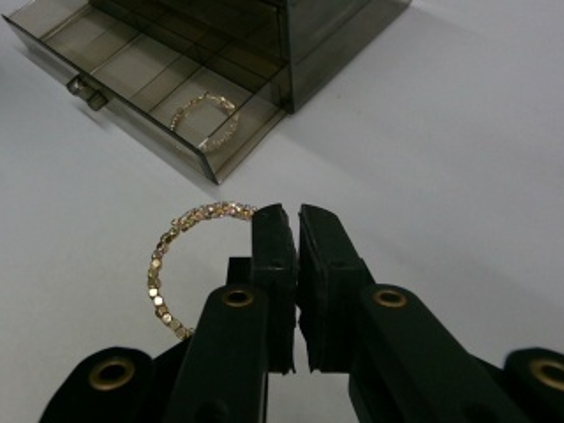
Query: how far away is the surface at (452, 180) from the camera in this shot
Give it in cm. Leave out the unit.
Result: 20.6
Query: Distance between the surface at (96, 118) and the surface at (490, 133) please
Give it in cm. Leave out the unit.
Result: 24.6
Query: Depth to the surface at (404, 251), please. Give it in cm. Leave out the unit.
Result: 18.8
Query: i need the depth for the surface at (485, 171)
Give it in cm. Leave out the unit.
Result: 20.7
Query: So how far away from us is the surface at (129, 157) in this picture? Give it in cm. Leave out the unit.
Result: 23.3
